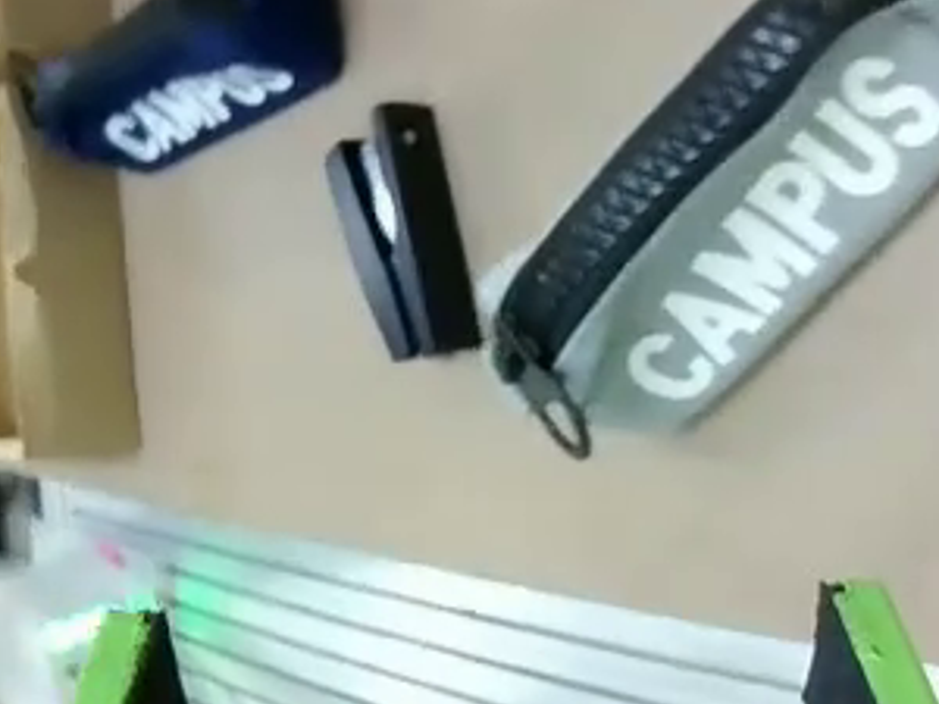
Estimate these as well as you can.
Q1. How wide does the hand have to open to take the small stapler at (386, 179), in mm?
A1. 52 mm

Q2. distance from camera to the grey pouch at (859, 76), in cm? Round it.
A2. 34 cm

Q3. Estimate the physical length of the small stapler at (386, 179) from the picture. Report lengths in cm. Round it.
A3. 11 cm

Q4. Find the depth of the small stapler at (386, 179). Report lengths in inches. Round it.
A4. 20 in

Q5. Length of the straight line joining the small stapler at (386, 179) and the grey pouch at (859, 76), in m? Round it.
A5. 0.23 m

